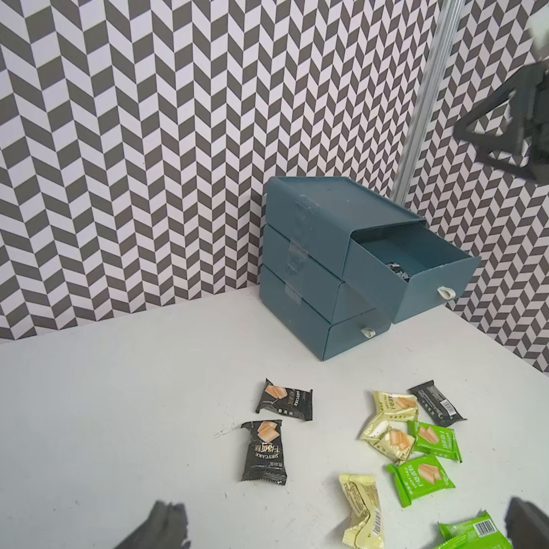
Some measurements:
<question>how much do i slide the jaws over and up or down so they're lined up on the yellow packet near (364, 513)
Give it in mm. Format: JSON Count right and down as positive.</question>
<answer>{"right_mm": 45, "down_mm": 270}</answer>
